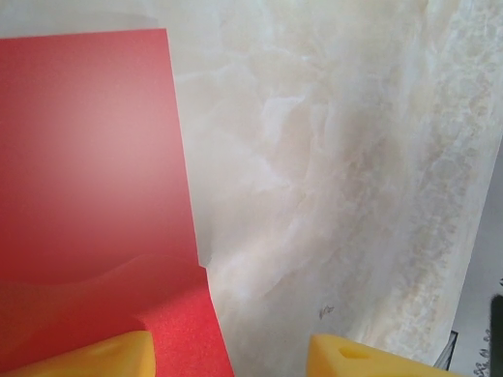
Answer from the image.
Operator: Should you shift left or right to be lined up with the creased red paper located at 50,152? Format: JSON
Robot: {"estimate": "left"}
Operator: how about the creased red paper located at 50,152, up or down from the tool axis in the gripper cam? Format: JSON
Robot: {"estimate": "up"}
